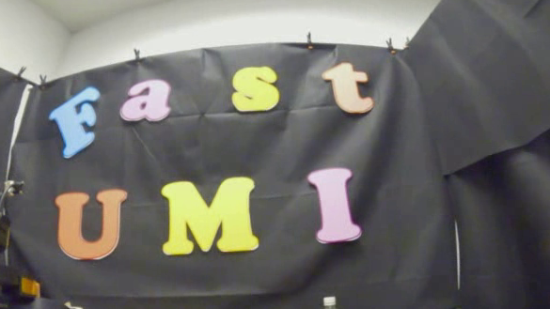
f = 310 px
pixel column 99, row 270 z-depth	0.906 m
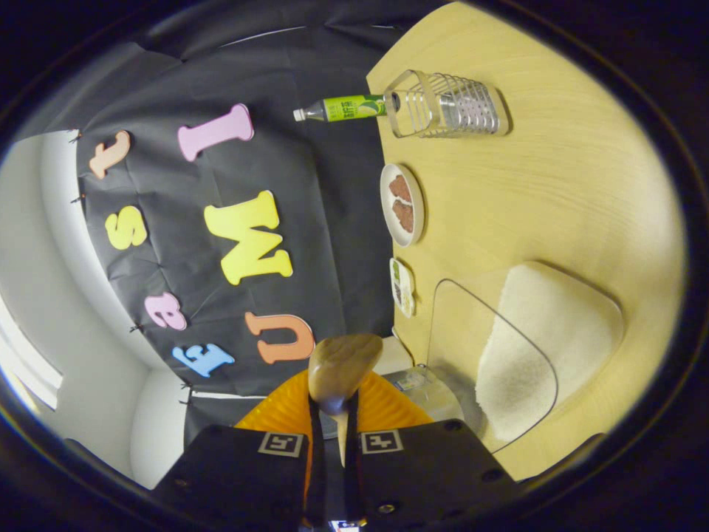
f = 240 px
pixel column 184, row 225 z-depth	0.739 m
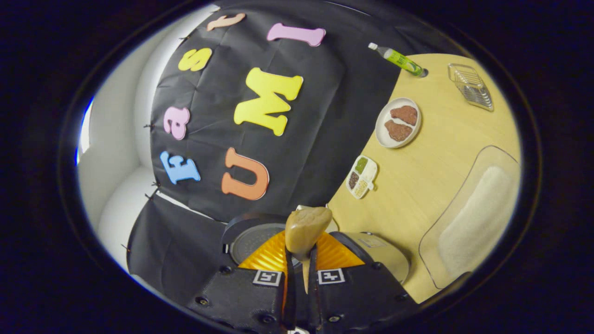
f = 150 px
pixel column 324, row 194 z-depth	0.842 m
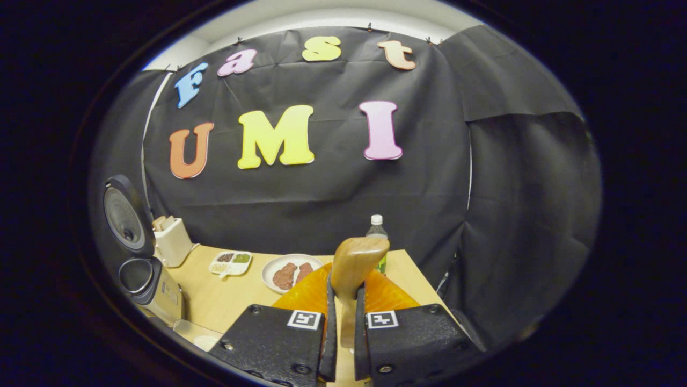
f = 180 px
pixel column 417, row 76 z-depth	0.593 m
